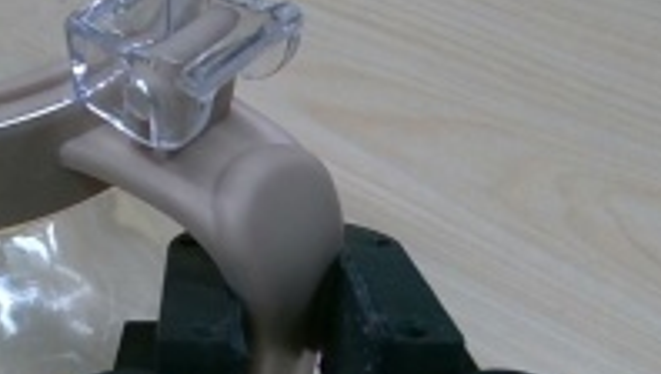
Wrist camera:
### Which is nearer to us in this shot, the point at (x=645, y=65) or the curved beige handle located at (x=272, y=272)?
curved beige handle located at (x=272, y=272)

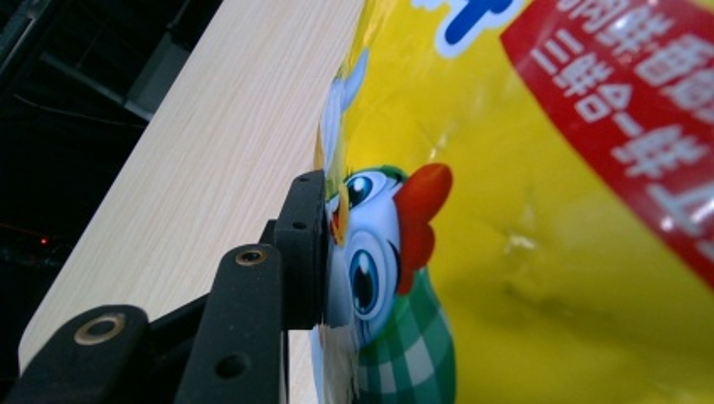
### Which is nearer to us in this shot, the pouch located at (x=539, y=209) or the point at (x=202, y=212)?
pouch located at (x=539, y=209)

